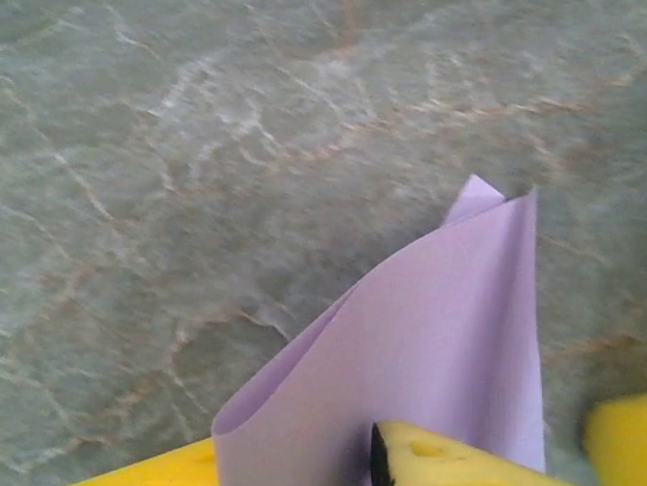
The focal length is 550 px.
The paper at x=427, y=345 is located 32 mm from the end effector's fingertips.
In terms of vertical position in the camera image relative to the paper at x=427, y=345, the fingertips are further down.
